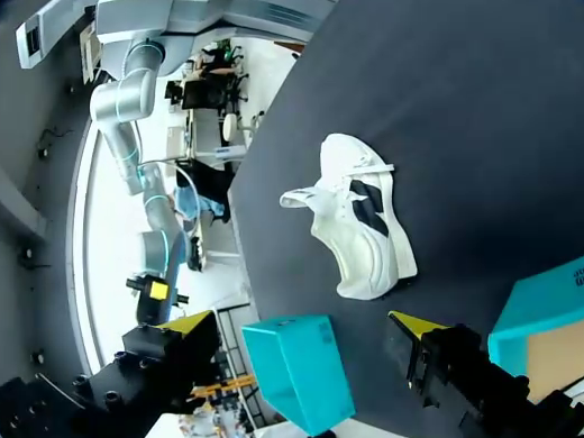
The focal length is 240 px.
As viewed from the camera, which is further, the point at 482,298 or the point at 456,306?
the point at 456,306

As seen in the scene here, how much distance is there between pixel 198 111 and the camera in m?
3.94

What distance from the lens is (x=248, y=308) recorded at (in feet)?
10.35

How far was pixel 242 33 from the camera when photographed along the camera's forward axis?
0.70m

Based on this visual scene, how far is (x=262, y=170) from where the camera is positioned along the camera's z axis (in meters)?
0.81

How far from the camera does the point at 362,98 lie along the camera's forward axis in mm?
389

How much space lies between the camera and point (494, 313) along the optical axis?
0.674 ft

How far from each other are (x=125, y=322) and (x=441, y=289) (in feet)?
11.11

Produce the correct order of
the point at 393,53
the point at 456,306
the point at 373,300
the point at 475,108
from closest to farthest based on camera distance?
the point at 475,108
the point at 456,306
the point at 393,53
the point at 373,300

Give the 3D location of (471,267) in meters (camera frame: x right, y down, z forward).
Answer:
(0.236, 0.063, 0.244)

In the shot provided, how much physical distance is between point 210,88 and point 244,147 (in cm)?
119.3

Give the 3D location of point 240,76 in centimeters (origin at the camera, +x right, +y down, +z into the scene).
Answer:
(-84.6, -230.0, 329.4)

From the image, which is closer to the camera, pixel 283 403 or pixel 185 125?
pixel 283 403

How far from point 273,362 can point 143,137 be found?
13.183 ft

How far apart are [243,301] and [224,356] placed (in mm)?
902

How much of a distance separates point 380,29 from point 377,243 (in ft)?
1.28

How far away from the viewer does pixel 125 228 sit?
2.77 m

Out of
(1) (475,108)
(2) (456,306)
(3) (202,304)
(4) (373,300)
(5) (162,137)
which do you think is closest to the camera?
(1) (475,108)

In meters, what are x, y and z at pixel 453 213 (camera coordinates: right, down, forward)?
(0.216, -0.008, 0.267)

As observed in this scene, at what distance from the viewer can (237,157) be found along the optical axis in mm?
3194

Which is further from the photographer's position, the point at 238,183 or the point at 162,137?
the point at 162,137

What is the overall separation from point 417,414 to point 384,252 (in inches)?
13.85

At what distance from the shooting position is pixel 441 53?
0.23 metres
